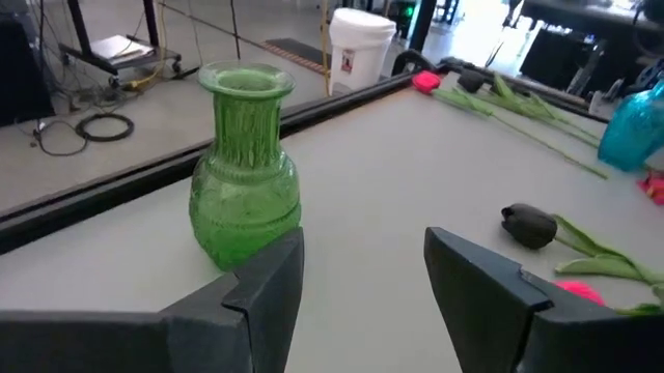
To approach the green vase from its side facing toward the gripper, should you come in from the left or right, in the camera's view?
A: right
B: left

A

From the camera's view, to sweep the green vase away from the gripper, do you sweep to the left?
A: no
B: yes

B

